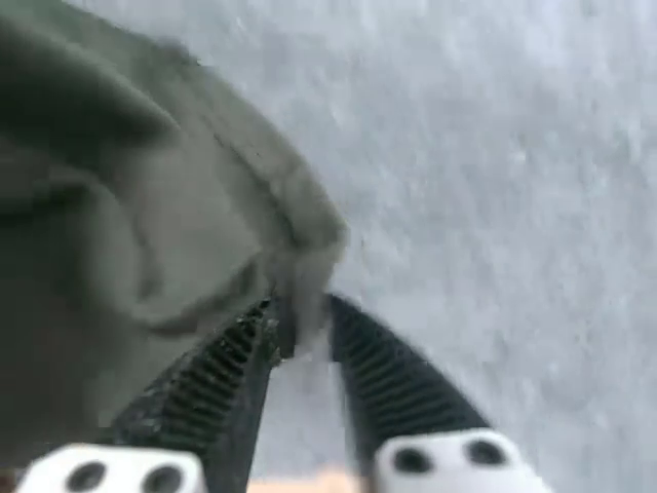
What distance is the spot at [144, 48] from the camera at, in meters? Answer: Somewhere near 0.193 m.
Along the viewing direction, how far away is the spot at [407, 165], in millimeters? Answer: Roughly 205 mm from the viewpoint.
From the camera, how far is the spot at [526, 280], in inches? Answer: That's 8.4 in.
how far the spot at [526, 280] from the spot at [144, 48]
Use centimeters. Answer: That's roughly 19.4 cm.
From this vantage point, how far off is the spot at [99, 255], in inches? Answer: Its depth is about 8.1 in.
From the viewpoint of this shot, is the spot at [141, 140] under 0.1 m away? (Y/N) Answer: N
